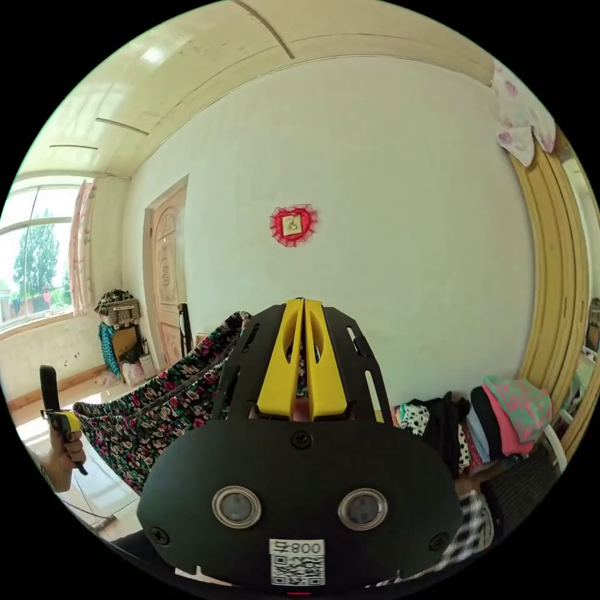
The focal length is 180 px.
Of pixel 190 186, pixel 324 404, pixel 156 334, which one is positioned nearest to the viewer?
pixel 324 404

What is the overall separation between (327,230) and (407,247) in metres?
0.383

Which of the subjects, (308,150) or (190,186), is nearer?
(308,150)

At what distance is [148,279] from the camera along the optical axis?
4.744 ft

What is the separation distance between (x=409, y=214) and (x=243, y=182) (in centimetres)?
94.6

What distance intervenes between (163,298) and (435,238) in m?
2.148

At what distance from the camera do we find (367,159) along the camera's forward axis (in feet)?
2.167

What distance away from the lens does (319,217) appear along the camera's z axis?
796 mm

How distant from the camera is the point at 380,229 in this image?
716 mm

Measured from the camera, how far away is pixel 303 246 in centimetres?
84.6

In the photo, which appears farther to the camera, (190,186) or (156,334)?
(156,334)

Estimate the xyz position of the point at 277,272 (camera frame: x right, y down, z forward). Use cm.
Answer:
(-12.9, -18.0, 91.2)

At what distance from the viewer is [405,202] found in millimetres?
652

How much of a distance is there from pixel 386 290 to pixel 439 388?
608 mm

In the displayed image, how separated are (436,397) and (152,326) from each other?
8.135 ft

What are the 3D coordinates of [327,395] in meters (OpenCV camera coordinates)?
(0.010, 0.035, 0.064)

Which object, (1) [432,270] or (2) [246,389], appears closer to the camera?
(2) [246,389]

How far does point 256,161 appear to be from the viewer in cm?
84.6

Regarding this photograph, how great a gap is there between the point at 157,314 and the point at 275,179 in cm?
174.6

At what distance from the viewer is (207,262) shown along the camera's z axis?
1071mm

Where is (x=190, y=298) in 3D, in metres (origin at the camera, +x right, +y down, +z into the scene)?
(-0.835, -0.061, 1.178)

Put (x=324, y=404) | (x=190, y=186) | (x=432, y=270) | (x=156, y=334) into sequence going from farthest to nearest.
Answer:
(x=156, y=334) → (x=190, y=186) → (x=432, y=270) → (x=324, y=404)

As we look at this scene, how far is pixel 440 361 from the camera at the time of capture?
2.289 feet
